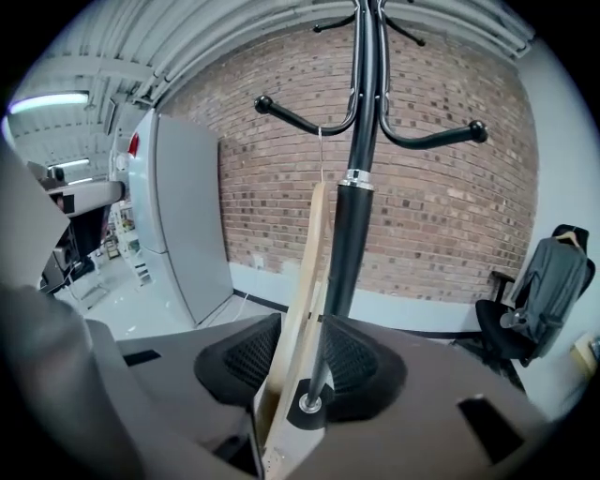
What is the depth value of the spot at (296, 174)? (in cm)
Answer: Approximately 84.0 cm
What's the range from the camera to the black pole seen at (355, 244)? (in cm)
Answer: Approximately 18.3 cm
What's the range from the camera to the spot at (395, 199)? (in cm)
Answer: Approximately 69.6 cm
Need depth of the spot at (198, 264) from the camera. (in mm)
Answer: Approximately 935 mm
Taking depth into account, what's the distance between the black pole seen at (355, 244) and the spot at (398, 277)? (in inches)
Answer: Approximately 34.9 in
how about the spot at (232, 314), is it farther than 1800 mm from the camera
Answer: Nope
